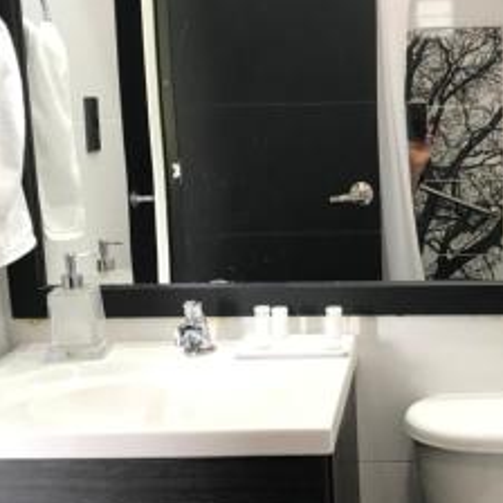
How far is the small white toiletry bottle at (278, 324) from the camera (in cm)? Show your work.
Edges: (280, 306), (280, 339)
Physical span ≈ 5.8 cm
Span in pixels = 339 − 306 = 33 px
Focal length ≈ 870 px
Depth = focal length × physical span / span in pixels = 870 × 5.8 / 33 = 152.9 cm
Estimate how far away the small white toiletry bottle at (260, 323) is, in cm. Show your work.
Edges: (262, 304), (260, 346)
Physical span ≈ 7.1 cm
Span in pixels = √((262 − 260)² + (346 − 304)²) = 42 px
Depth = focal length × physical span / span in pixels = 870 × 7.1 / 42 = 147.1 cm
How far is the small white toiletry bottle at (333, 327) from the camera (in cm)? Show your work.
Edges: (334, 305), (334, 344)
Physical span ≈ 6.7 cm
Span in pixels = 344 − 305 = 39 px
Depth = focal length × physical span / span in pixels = 870 × 6.7 / 39 = 149.5 cm
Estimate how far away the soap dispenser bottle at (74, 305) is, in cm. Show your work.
Edges: (72, 251), (79, 360)
Physical span ≈ 18.6 cm
Span in pixels = √((79 − 72)² + (360 − 251)²) = 109 px
Depth = focal length × physical span / span in pixels = 870 × 18.6 / 109 = 148.5 cm
